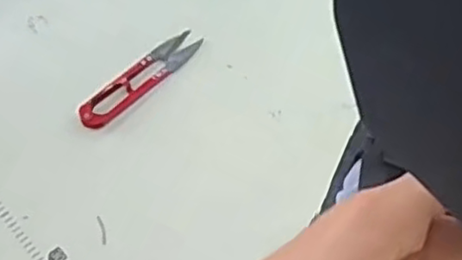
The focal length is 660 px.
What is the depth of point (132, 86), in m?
0.516
